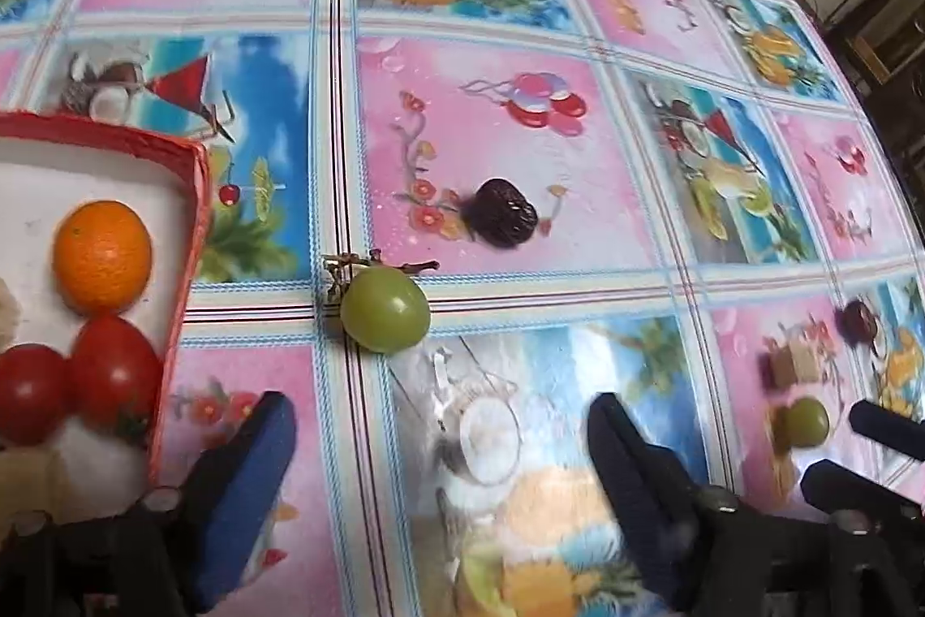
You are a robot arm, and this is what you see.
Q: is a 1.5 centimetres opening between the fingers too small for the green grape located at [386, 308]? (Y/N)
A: Y
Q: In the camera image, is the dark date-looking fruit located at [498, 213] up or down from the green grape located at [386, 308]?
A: up
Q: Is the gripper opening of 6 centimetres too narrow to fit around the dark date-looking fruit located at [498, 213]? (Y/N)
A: N
